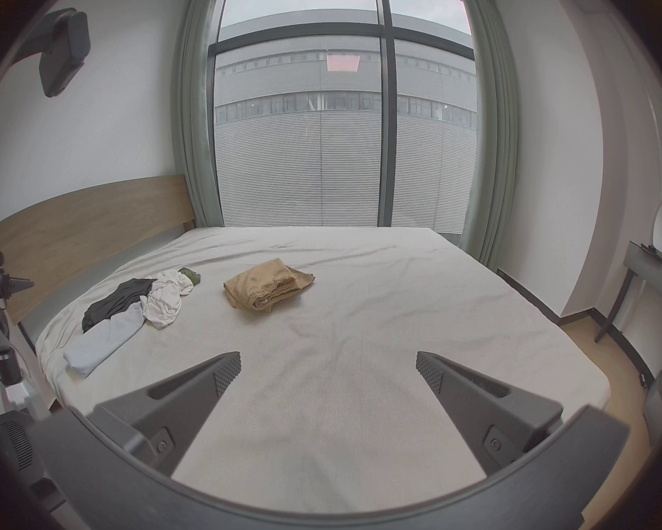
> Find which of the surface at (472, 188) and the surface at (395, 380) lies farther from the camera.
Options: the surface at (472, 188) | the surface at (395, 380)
the surface at (472, 188)
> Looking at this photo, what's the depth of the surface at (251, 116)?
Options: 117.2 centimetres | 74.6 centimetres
117.2 centimetres
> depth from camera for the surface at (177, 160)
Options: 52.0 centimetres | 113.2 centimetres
113.2 centimetres
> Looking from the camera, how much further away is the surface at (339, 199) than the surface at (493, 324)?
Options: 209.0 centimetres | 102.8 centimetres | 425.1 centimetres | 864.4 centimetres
102.8 centimetres
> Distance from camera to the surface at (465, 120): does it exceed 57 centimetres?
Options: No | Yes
Yes
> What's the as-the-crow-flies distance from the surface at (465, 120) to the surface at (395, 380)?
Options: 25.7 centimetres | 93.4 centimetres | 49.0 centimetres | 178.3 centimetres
178.3 centimetres
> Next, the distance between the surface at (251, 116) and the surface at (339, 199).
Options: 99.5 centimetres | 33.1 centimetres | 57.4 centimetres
99.5 centimetres
